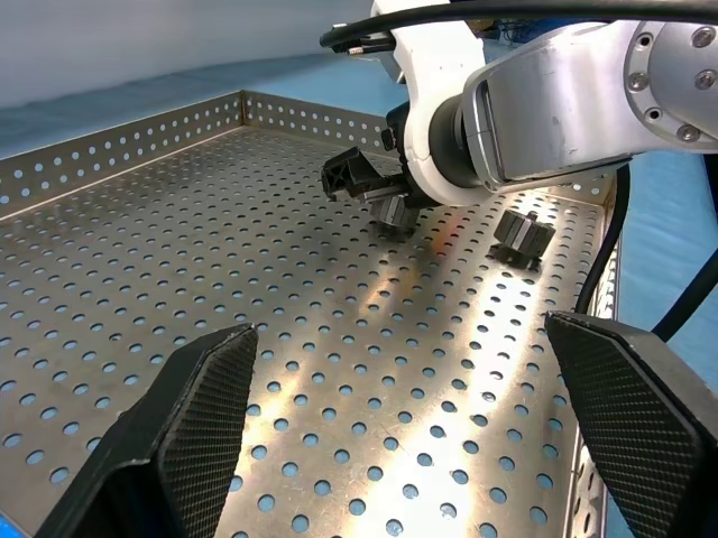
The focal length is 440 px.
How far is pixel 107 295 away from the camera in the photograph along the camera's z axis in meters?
0.25

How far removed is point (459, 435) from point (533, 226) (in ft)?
0.51

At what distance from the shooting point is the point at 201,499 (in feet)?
0.23

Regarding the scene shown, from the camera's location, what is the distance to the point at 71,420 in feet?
0.59

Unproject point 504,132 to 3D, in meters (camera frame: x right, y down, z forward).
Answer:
(0.058, -0.056, 0.175)

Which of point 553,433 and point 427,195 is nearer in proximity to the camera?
point 553,433

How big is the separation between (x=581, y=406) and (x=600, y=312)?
0.17 meters

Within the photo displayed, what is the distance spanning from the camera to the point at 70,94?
0.56 metres

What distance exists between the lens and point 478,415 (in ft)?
0.65

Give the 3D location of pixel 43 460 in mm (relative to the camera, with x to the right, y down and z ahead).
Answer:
(-120, 71, 167)

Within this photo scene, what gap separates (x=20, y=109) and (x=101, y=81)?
0.12 metres

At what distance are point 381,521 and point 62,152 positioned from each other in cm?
33.8

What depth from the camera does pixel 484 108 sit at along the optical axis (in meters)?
0.18

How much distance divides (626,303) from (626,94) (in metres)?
0.16

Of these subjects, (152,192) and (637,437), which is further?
(152,192)

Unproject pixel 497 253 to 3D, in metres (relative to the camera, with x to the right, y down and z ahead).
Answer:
(0.096, -0.013, 0.304)

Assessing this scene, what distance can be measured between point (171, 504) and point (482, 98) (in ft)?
0.58

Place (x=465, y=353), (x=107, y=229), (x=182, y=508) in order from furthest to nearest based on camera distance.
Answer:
(x=107, y=229) → (x=465, y=353) → (x=182, y=508)

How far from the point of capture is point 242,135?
0.47 metres

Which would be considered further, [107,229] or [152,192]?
[152,192]

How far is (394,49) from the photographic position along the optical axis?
22.8cm

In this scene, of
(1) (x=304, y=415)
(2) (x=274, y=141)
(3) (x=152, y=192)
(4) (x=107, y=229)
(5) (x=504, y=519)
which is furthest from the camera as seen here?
(2) (x=274, y=141)

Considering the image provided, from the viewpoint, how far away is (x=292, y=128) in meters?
0.47
